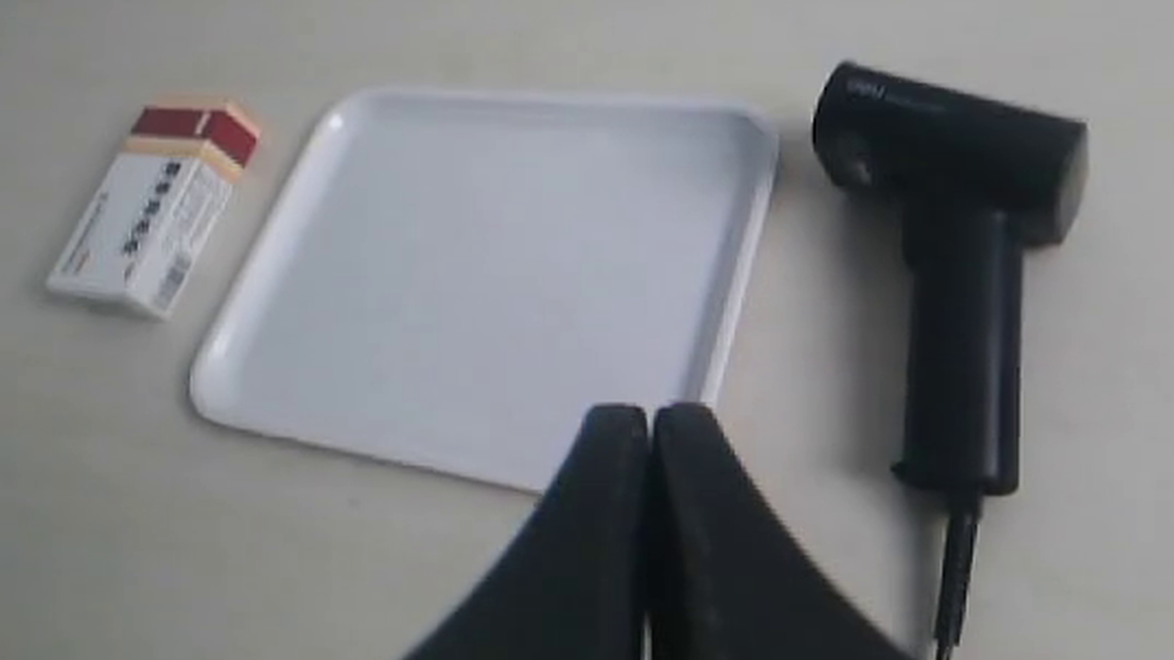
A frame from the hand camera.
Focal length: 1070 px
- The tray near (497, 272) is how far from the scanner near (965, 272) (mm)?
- Approx. 218 mm.
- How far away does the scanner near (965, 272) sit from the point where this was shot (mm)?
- Approx. 382 mm.
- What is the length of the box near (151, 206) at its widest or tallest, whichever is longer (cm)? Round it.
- Approx. 11 cm.
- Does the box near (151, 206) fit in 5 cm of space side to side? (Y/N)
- N.
